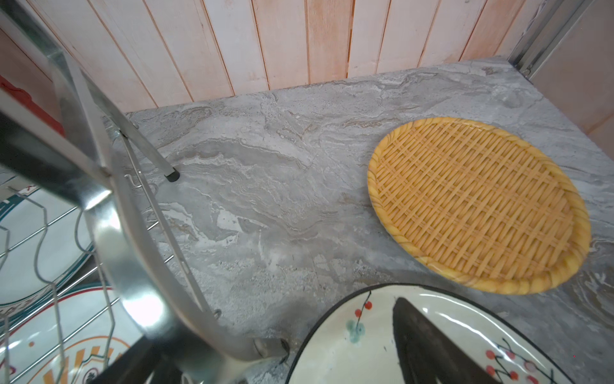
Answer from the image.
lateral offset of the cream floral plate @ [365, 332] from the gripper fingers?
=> right 5.8cm
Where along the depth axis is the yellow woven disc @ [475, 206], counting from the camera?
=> 20.8cm
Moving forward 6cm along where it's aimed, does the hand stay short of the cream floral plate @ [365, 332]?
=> no
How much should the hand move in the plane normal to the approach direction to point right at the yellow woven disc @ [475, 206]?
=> right 18.1cm, down 2.1cm
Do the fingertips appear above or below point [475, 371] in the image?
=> above
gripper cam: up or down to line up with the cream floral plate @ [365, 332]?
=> down
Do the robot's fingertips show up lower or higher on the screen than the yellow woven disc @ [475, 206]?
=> lower
